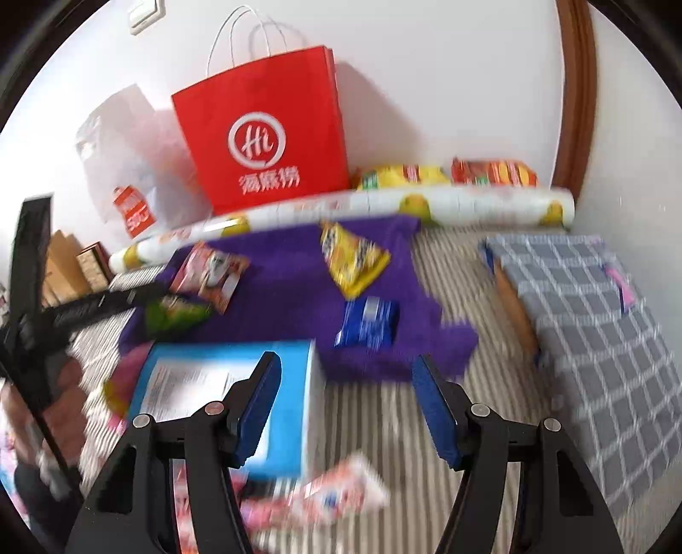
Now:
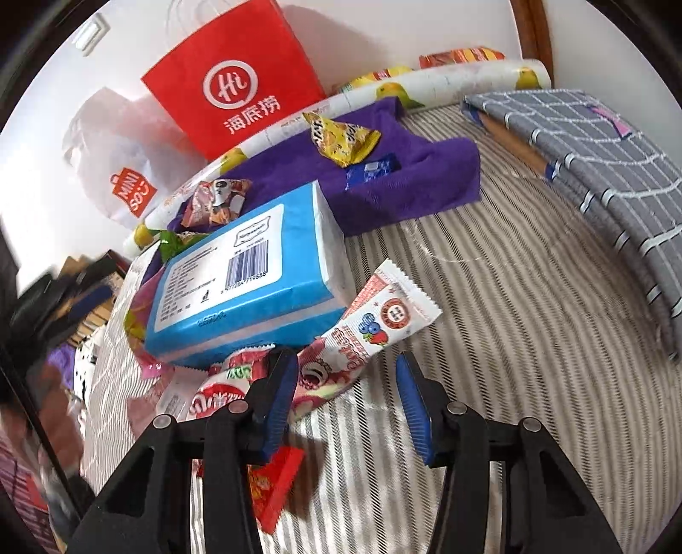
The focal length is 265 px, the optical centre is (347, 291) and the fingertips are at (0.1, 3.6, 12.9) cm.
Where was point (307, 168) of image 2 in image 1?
[308, 269]
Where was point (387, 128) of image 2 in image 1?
[398, 257]
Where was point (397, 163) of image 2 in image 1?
[397, 315]
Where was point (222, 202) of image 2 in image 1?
[215, 283]
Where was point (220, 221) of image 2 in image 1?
[209, 300]
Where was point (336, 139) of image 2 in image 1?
[345, 257]
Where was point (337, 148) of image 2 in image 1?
[343, 268]
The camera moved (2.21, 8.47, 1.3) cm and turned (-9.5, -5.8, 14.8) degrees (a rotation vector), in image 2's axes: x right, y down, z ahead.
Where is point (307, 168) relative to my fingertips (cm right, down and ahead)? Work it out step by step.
In image 1: (308, 269)
Lens distortion: too large to triangulate
Depth ≈ 30.3 cm
Right of the camera ≈ -5.0 cm
Down from the camera ≈ -15.4 cm
From the fingertips = (right, down, depth) - fingertips = (-5.0, -15.4, 30.3) - (0.1, 3.6, 12.9) = (-5.1, -19.0, 17.4) cm
Is that point where the fingertips would close? no
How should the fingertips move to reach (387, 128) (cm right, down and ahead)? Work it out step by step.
In image 1: (398, 257)
Lens distortion: too large to triangulate
Depth ≈ 25.2 cm
Right of the camera ≈ 4.5 cm
Down from the camera ≈ -18.2 cm
From the fingertips = (right, down, depth) - fingertips = (4.5, -18.2, 25.2) - (0.1, 3.6, 12.9) = (4.4, -21.8, 12.3) cm
Is that point where the fingertips would close? no
